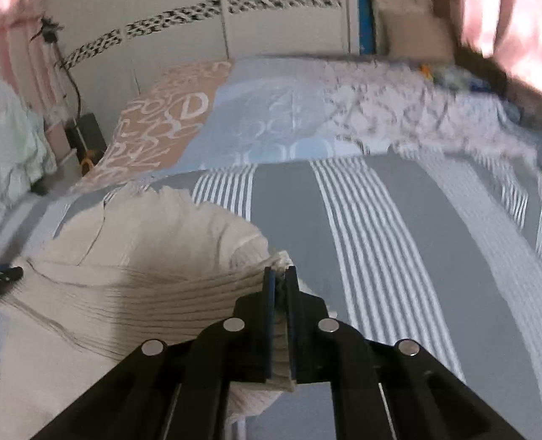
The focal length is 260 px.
How far away from the viewer does point (367, 267) sit? Tell me briefly. Answer: About 0.24m from the camera.
Who's farther from the camera here, point (148, 65) or point (397, 194)? Tell me briefly. Answer: Point (148, 65), by depth.
Determine whether point (171, 26) is positioned at a distance of less than 0.73m from the camera. Answer: No
